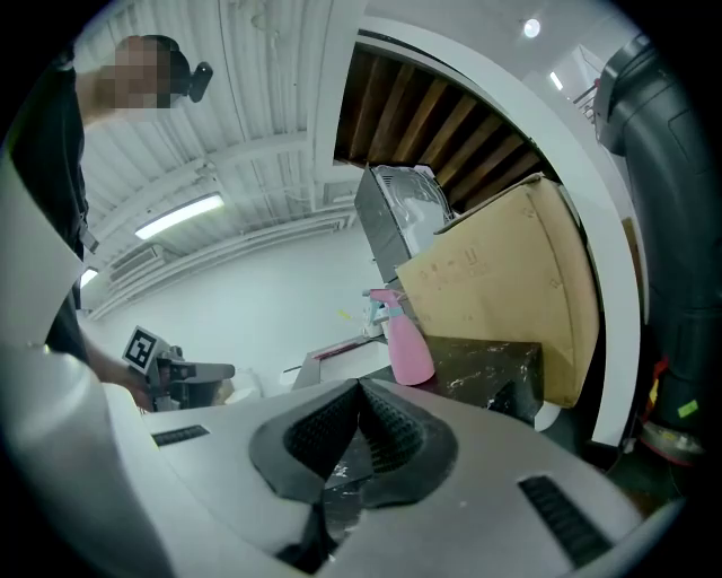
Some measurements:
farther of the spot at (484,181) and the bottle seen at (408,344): the spot at (484,181)
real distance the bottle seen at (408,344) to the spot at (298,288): 2.65 m
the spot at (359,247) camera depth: 3.08 m
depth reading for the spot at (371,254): 3.11 m
